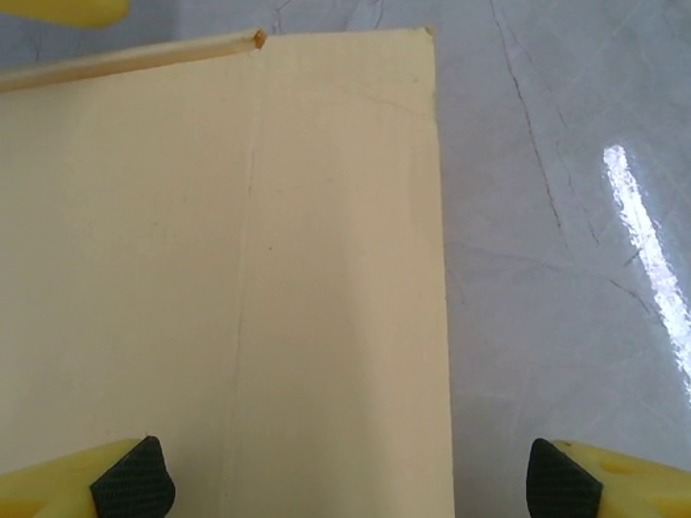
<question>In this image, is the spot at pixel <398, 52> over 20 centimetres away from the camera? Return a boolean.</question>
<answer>False</answer>
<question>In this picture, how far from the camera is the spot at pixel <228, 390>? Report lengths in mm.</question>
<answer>About 97 millimetres</answer>
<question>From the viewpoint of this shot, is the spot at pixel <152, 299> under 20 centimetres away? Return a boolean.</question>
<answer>True</answer>
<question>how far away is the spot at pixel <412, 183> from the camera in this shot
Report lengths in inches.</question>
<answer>About 4.2 inches</answer>
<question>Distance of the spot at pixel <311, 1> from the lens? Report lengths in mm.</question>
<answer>About 181 millimetres</answer>
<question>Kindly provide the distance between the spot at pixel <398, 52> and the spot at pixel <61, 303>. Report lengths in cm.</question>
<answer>About 9.3 centimetres</answer>
